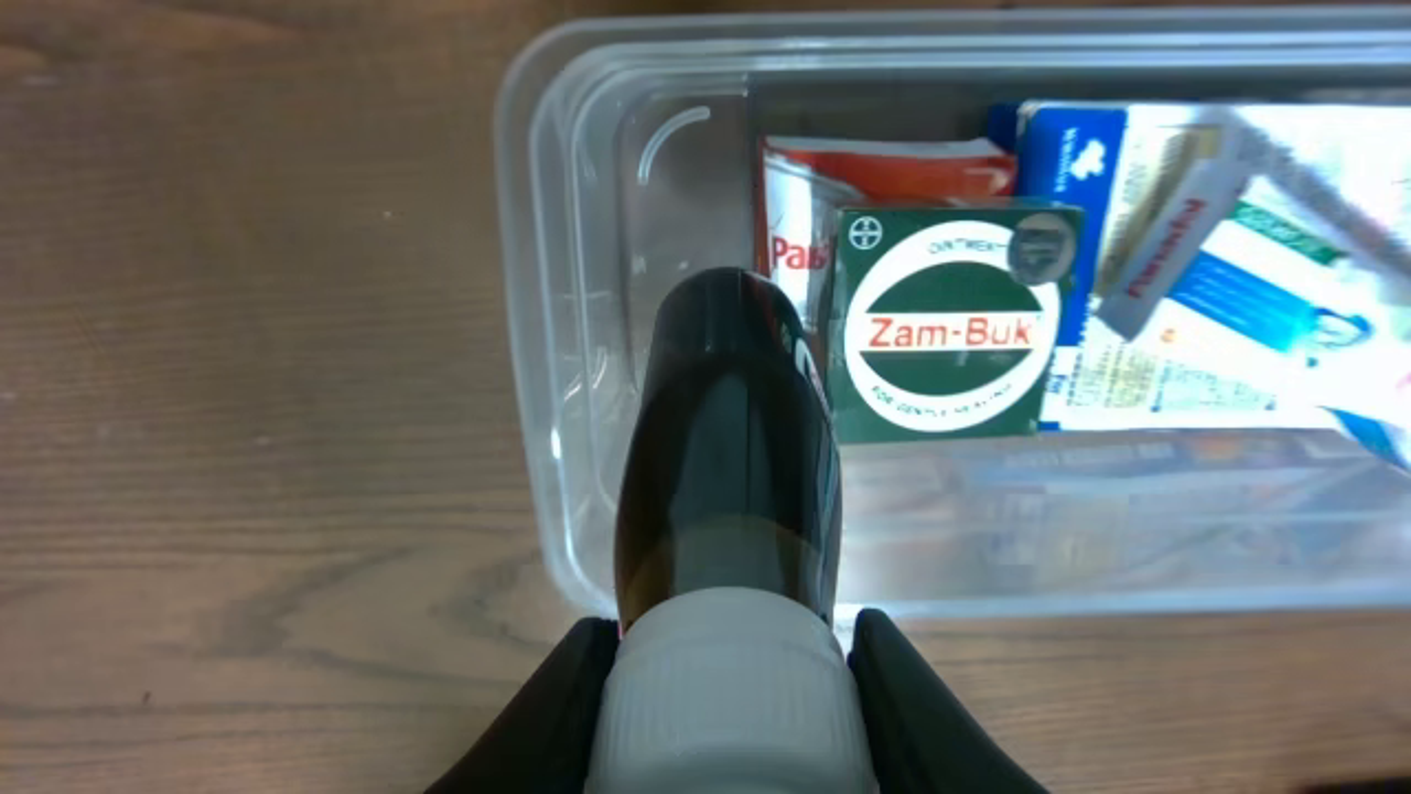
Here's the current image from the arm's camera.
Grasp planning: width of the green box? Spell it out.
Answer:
Six centimetres.
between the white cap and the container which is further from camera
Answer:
The container.
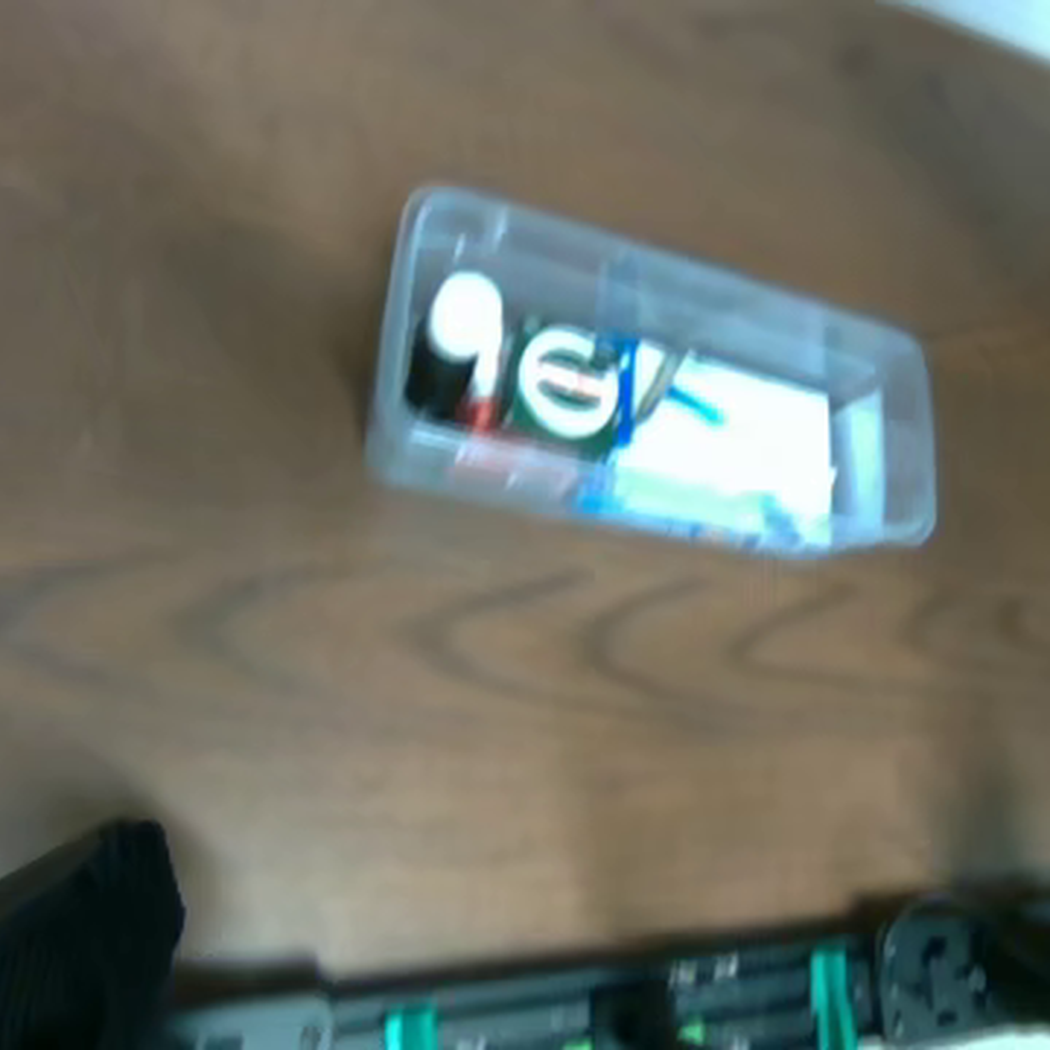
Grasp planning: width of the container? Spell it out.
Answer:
Fifteen centimetres.
